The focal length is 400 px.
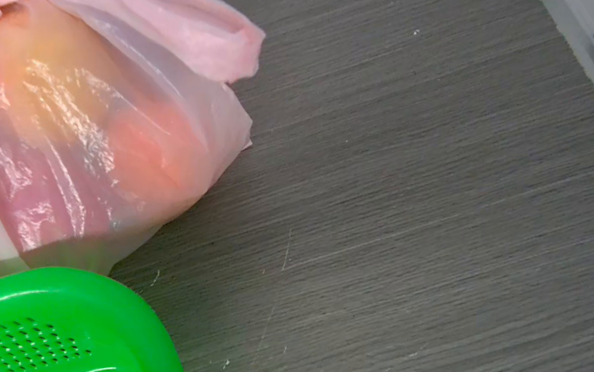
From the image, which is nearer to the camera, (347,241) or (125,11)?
(125,11)

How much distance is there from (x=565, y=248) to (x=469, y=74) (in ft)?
0.433

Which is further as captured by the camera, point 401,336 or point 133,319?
point 401,336

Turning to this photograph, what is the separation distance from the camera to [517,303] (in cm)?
27.8

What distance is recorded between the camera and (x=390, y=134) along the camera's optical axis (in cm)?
32.1

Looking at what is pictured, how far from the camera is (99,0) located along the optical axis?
191 mm

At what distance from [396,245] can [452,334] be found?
0.201 ft

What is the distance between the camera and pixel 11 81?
0.587 ft

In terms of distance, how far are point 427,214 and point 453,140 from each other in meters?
0.057

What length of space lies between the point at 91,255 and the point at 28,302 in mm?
45

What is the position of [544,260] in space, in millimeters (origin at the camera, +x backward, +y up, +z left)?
(-291, -48, -154)

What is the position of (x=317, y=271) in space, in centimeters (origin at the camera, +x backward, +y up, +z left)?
(-27.4, -5.5, -1.2)

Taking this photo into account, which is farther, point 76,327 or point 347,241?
point 347,241

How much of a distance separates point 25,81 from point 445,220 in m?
0.266

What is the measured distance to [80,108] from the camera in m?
0.189

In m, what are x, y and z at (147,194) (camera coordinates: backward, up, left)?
(-0.210, -0.004, 0.082)

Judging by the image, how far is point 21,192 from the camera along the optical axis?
176 millimetres

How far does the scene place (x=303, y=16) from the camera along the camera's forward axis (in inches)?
14.28

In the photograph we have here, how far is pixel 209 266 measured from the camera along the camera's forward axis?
0.268m

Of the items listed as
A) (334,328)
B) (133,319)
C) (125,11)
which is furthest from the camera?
(334,328)

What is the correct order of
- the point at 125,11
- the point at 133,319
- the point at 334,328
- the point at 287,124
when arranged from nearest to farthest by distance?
the point at 133,319, the point at 125,11, the point at 334,328, the point at 287,124

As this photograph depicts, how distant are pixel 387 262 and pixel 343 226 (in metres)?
0.037

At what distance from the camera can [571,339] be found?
0.272 metres
